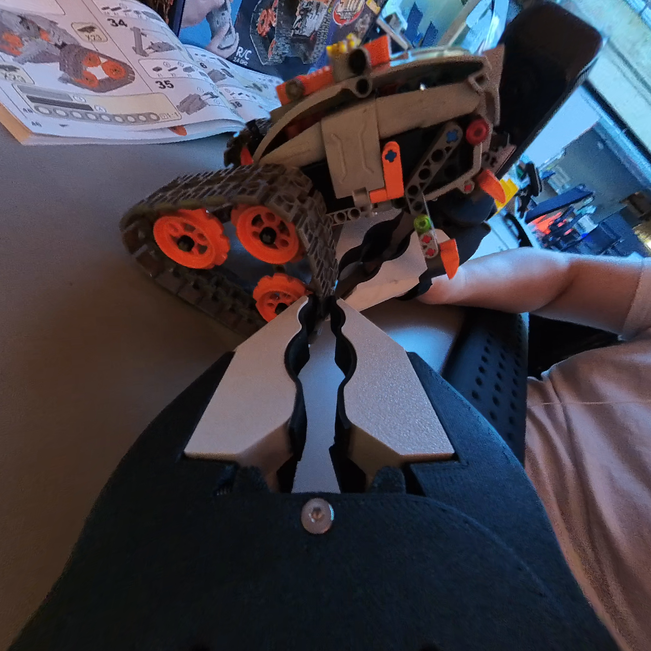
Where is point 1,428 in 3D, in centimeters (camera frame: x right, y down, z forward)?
(-11.4, 3.6, 9.6)

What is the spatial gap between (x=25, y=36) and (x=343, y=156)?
0.243 meters

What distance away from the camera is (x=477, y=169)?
0.394 feet

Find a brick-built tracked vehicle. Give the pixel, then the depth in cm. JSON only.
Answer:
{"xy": [355, 151], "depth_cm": 11.4}

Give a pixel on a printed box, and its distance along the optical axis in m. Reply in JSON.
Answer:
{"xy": [299, 28], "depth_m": 0.353}

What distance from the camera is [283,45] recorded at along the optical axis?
0.360 m

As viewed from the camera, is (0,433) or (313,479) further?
(313,479)

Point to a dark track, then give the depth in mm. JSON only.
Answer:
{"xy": [246, 186], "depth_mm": 113}

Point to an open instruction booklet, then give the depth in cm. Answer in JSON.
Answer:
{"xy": [105, 70], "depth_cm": 20.0}

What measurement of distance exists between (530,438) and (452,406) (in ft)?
1.009

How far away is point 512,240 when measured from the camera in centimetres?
91.4

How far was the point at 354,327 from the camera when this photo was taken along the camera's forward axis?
0.357ft

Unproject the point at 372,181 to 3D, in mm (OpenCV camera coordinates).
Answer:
(21, -64, 121)

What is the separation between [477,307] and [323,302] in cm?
32.6

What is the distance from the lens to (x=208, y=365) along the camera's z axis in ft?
0.482

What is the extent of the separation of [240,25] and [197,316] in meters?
0.365

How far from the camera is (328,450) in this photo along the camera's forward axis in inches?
6.41

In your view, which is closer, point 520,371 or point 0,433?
point 0,433

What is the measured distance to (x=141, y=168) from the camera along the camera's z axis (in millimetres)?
184

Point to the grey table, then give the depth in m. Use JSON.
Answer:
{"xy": [70, 317], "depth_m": 0.122}

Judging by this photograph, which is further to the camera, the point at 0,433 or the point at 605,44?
the point at 605,44

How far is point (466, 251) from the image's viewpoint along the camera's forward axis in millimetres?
185
